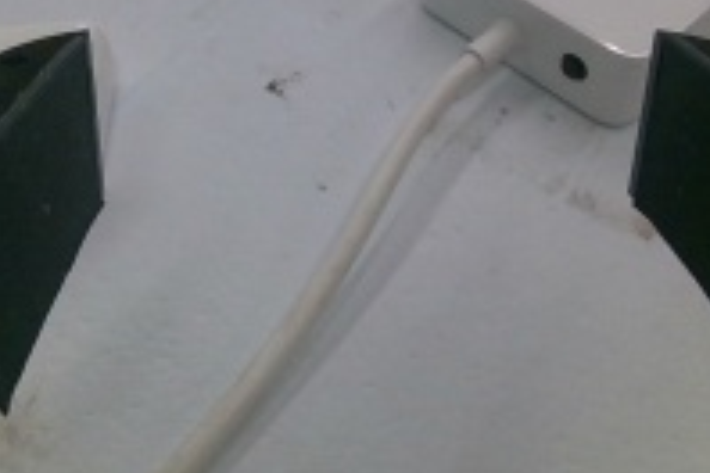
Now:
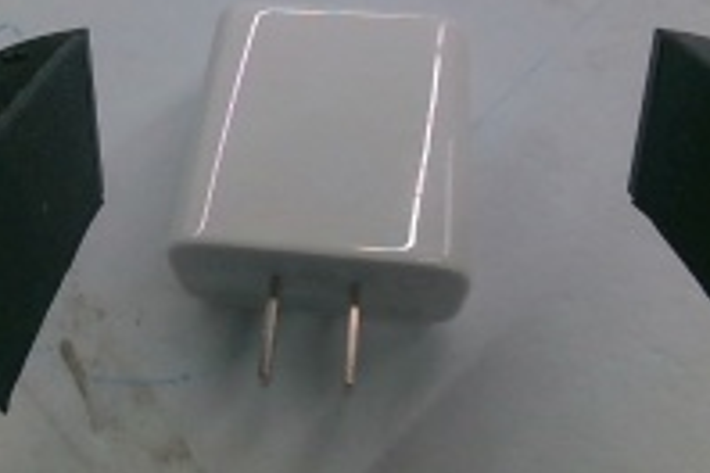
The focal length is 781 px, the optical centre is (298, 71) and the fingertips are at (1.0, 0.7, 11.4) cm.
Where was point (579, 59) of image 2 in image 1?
[202, 47]
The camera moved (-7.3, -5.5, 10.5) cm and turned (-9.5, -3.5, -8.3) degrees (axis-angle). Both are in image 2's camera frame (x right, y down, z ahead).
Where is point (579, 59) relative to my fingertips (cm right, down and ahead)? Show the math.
Match in image 1: (202, 47)
Lens distortion: small
With the camera's turn undone = (202, 47) rotated by (9.5, 3.5, 8.3) degrees = (263, -94)
Shift in x = 263 - 579 = -316 px
Pixels from centre = 263 - 298 = -35 px
Depth = (focal length · move right - pixels from centre · move ahead) / shift = (781 · (-7.3) - (-35) · 10.5) / (-316) = (-5701.3 - (-367.5)) / (-316) = -5333.8 / (-316) = 16.9 cm
Right of the camera = (x - centre x) · depth / focal length = (579 - 298) · 16.9 / 781 = 6.1 cm
Down from the camera = (y - centre y) · depth / focal length = (59 - 71) · 16.9 / 781 = -0.3 cm
Offset = (right, down, depth) - fingertips = (6.1, -0.3, 16.9) - (1.0, 0.7, 11.4) = (5.1, -1.0, 5.5) cm
Between the fingers? no
